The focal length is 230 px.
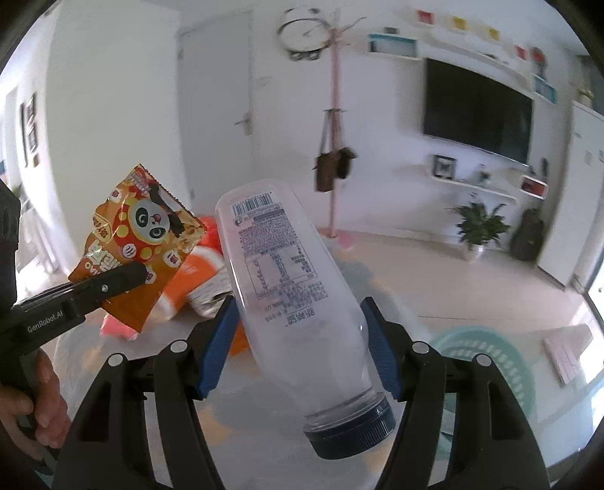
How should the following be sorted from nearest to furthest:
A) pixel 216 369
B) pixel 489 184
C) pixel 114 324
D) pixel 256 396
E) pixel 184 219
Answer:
pixel 216 369, pixel 184 219, pixel 256 396, pixel 114 324, pixel 489 184

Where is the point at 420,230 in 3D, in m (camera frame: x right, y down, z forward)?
(0.992, -0.119, 1.796)

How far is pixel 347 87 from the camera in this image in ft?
4.493

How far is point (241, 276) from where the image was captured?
0.103 meters

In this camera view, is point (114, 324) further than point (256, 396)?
Yes

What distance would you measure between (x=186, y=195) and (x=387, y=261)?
203.1 cm

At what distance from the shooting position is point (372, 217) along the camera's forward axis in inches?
73.18

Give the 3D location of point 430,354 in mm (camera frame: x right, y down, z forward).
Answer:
(45, 38, 66)

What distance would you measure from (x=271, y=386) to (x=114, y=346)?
227 mm

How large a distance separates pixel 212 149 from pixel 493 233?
2452 millimetres

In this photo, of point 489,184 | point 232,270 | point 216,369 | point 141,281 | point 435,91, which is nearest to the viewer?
point 216,369

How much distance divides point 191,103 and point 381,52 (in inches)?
65.79

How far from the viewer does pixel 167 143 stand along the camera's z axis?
175.2cm

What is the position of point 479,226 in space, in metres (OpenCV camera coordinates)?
(1.293, -0.134, 1.344)

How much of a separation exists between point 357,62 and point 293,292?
1783 millimetres

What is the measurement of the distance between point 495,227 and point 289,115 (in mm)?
1778

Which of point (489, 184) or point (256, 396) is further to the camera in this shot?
point (489, 184)

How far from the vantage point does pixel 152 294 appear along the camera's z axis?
0.446 ft

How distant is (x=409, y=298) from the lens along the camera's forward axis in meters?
1.280

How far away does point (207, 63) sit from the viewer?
1.450 metres

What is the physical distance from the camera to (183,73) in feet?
4.999

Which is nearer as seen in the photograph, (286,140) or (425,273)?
(425,273)

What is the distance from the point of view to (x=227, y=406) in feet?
0.608
